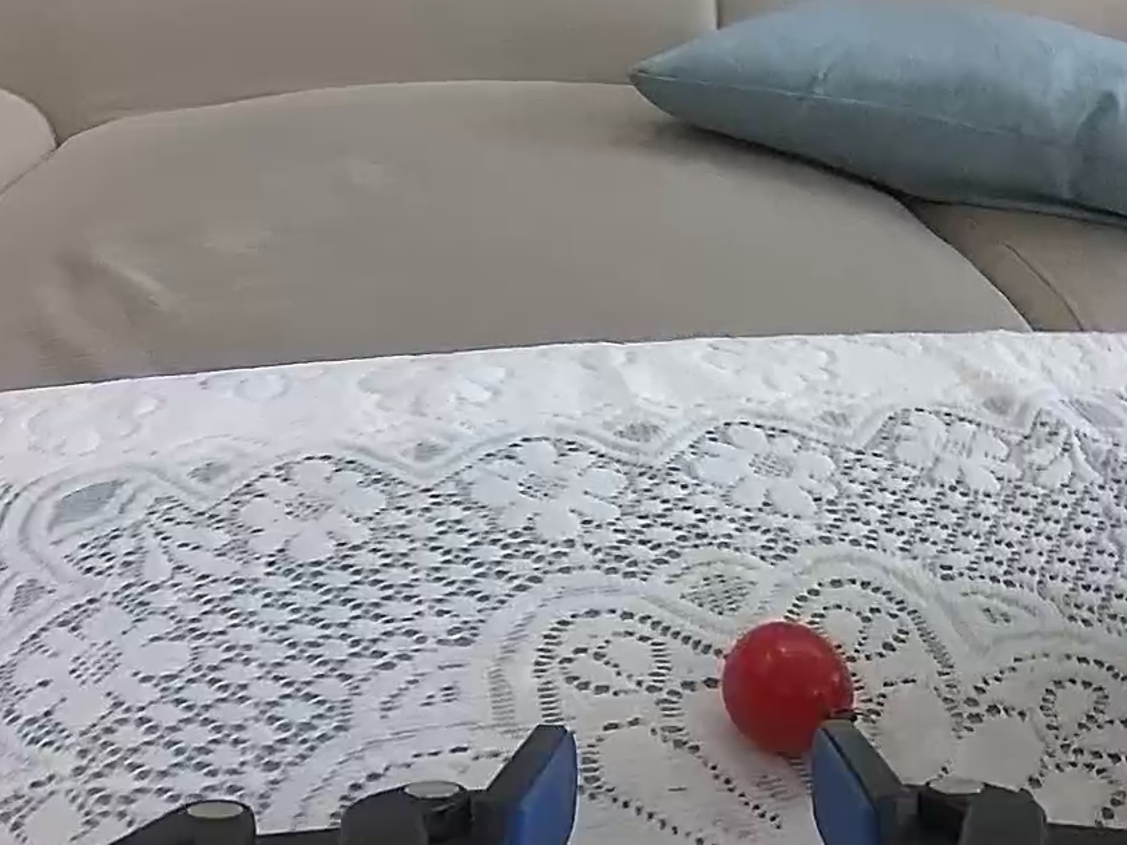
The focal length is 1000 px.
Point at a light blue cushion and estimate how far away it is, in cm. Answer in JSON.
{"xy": [937, 102], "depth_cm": 62.2}
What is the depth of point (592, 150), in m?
0.636
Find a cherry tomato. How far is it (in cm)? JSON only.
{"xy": [781, 681], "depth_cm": 22.1}
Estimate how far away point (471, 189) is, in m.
0.561
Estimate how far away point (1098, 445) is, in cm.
37.7
